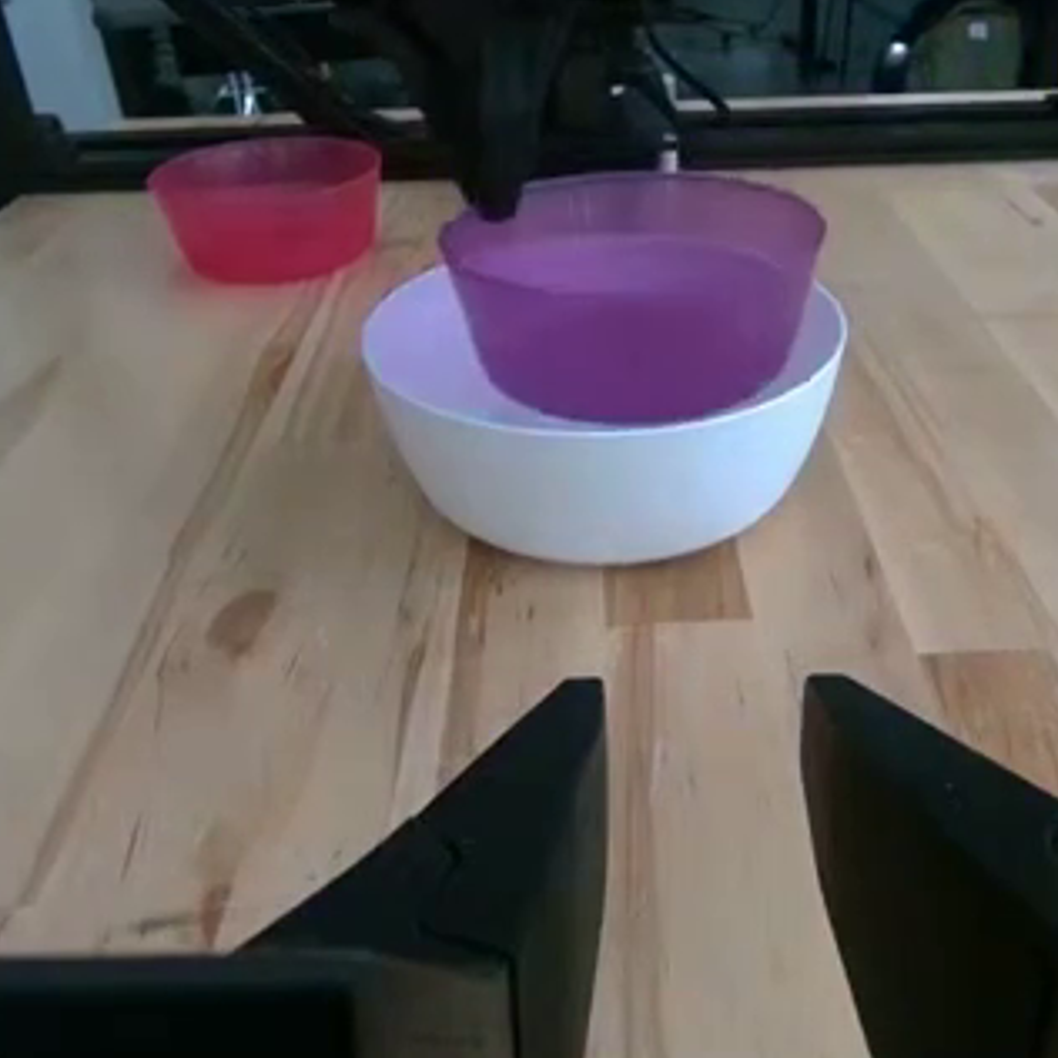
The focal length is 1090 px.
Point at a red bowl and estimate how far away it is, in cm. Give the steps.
Pixel: (266, 199)
Edges: (162, 210), (376, 210)
Span in pixels = 376 - 162 = 214 px
Real span ≈ 10.6 cm
Depth = focal length × real span / span in pixels = 1090 × 10.6 / 214 = 54.0 cm
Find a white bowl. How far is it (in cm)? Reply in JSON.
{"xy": [564, 490], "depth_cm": 32.2}
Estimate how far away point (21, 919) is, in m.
0.248
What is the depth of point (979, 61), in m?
3.479
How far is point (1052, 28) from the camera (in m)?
3.378
